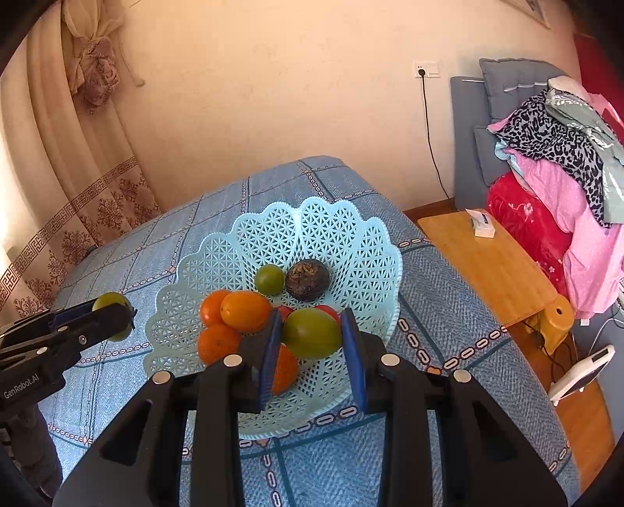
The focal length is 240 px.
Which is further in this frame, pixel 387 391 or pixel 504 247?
pixel 504 247

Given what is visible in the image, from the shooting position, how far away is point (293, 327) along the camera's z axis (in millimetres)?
113

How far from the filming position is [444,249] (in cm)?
80.7

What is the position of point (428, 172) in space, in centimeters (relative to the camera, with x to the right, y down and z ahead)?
(71.7, -50.0, 125.2)

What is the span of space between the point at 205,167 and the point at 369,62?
0.958 meters

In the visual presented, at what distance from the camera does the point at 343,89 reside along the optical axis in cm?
92.5

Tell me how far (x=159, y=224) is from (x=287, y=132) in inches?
30.68

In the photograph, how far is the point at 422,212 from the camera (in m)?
1.395

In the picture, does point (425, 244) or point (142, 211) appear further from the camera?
point (142, 211)

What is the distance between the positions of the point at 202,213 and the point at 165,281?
0.184 meters

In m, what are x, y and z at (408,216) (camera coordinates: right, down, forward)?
(0.623, -0.250, 1.397)

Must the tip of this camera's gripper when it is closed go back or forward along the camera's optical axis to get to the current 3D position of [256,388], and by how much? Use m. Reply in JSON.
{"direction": "back", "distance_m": 0.061}

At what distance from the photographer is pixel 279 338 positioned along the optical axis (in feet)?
0.352

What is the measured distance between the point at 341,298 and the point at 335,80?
110.6 cm

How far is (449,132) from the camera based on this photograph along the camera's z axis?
3.597 feet

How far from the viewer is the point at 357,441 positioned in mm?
115

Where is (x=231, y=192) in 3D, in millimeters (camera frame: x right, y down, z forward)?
(-164, -135, 480)

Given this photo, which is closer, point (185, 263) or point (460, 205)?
point (185, 263)

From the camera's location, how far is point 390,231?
259 millimetres

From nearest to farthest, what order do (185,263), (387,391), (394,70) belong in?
1. (387,391)
2. (185,263)
3. (394,70)

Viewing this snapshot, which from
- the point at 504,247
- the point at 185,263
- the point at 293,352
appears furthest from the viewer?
the point at 504,247

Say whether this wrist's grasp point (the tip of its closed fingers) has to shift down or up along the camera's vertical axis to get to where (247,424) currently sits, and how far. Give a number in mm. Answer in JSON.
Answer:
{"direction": "down", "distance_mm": 55}

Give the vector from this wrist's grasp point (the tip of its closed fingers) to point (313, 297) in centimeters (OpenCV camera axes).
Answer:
(0.2, -0.2, 7.0)

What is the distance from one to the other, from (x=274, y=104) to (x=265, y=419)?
45.02 inches

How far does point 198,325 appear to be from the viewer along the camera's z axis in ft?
0.684

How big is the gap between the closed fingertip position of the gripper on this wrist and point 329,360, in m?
0.047

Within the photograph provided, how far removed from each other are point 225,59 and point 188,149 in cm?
47.4
